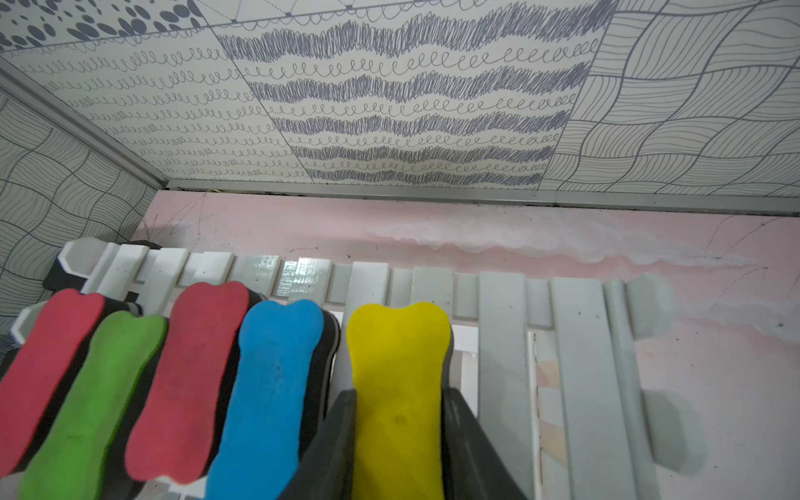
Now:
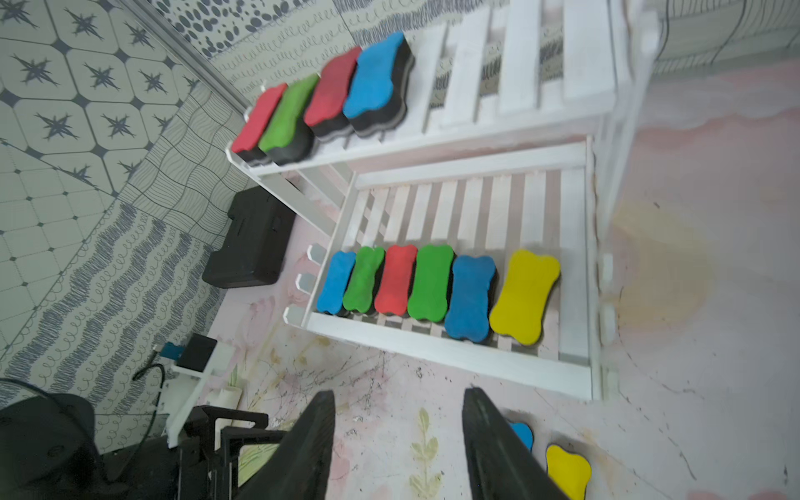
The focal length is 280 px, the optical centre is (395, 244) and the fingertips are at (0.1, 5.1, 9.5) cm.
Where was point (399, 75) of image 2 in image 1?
[317, 399]
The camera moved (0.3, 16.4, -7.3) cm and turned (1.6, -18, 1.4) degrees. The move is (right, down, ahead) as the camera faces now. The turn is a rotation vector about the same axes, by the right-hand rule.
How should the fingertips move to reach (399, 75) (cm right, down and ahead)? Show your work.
Match in image 1: (317, 399)
Lens distortion: small
Corrected for the turn = (317, 399) rotated by (-1.6, 18, -1.4) degrees = (410, 405)
Disparity in y = 405 - 75 = 330 px
Pixels from centre = 405 - 244 = 161 px
Depth = (focal length × move down - pixels from centre × move ahead) / disparity = (280 × 16.4 - 161 × (-7.3)) / 330 = (4592 - (-1175.3)) / 330 = 5767.3 / 330 = 17.5 cm
Right of the camera ≈ 0.2 cm
Down from the camera ≈ -9.9 cm
Offset = (right, down, depth) - fingertips = (0.2, -9.9, 17.5) - (0.1, 5.1, 9.5) = (0.1, -15.0, 8.0) cm
Would closing now pinch that exact spot? no
